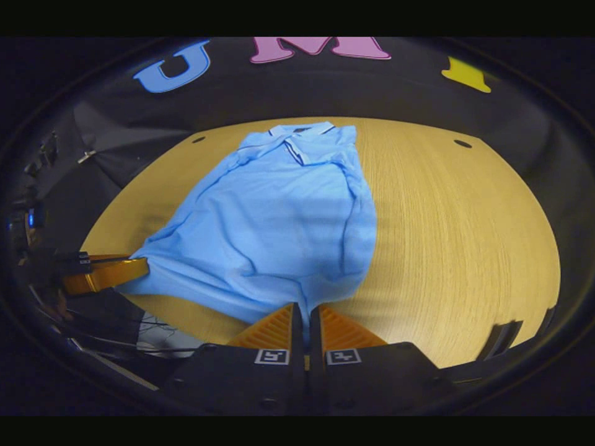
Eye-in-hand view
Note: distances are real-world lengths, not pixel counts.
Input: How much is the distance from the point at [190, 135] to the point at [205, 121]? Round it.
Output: They're about 14 cm apart.
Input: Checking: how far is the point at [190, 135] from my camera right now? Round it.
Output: The camera is 72 cm from the point at [190, 135].
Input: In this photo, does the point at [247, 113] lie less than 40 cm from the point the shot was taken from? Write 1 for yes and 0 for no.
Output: 0
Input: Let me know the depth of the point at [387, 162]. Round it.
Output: 32 cm from the camera.
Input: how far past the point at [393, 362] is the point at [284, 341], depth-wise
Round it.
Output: 3 cm more distance.
